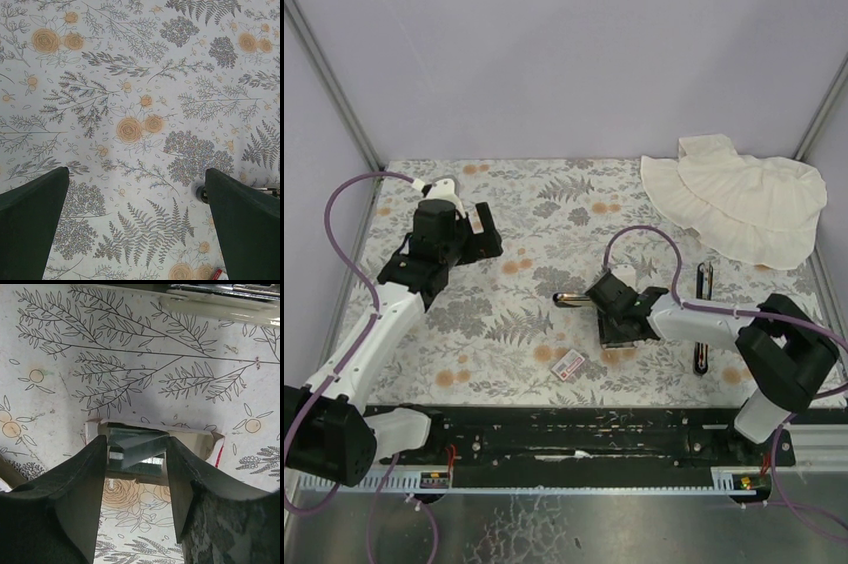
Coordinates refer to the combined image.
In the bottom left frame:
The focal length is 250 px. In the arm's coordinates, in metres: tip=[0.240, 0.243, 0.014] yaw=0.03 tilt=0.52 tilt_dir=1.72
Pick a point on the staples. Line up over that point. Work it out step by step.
Staples: at (136, 447)
Where the gripper would land: (136, 443)
Error right in the picture: about 0.000 m
Error up in the picture: about -0.003 m
Picture right, in the arm's axes = (cos(yaw), sin(yaw)) = (cos(0.03), sin(0.03)) = (1.000, 0.030)
Picture up, in the arm's axes = (-sin(yaw), cos(yaw)) = (-0.030, 1.000)
Move = error right * picture right + error up * picture up = 0.000 * (1.000, 0.030) + (-0.003) * (-0.030, 1.000) = (0.000, -0.003) m
Target = tip + move = (0.240, 0.243) + (0.000, -0.003) = (0.240, 0.240) m
Length of the move = sqrt(0.000^2 + (-0.003)^2) = 0.003 m
Already lined up (within 0.02 m)? 0.003 < 0.02, so yes
